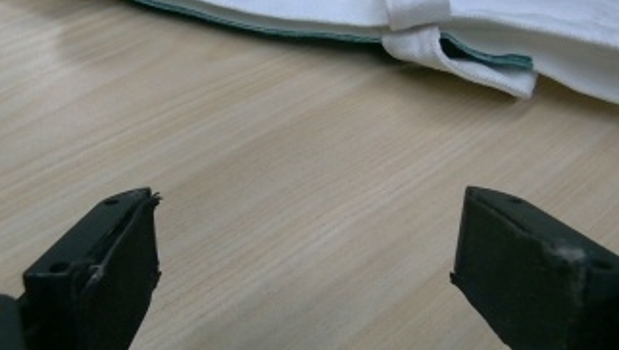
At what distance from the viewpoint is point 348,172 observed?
0.537 ft

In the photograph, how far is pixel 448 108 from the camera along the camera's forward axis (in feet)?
0.61

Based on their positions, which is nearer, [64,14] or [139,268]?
[139,268]

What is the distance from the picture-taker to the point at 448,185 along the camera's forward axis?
16.3cm

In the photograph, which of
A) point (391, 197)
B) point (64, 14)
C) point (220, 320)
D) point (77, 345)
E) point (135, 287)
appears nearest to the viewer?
point (77, 345)

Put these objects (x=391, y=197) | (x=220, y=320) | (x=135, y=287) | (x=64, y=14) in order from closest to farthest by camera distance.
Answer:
(x=135, y=287)
(x=220, y=320)
(x=391, y=197)
(x=64, y=14)

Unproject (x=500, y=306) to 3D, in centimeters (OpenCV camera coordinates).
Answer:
(3.7, 2.6, 8.5)

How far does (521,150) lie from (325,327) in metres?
0.11

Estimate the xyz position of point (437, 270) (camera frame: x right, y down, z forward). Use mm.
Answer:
(43, 32, 144)

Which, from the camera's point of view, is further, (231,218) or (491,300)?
(231,218)

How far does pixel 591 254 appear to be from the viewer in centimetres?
7.0

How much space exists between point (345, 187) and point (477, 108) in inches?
2.89

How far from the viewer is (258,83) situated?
0.610 feet

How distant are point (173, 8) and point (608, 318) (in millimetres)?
208

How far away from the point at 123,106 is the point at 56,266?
12.6cm

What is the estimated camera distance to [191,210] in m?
0.15

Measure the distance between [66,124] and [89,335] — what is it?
13.2 centimetres

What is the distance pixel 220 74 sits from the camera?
188mm

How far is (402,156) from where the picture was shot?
0.17 meters

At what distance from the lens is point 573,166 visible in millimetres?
174

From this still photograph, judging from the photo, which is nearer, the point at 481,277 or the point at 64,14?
the point at 481,277

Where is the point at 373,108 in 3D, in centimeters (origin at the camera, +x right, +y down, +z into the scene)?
(2.7, -2.8, 18.3)

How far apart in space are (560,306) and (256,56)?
16.1 centimetres
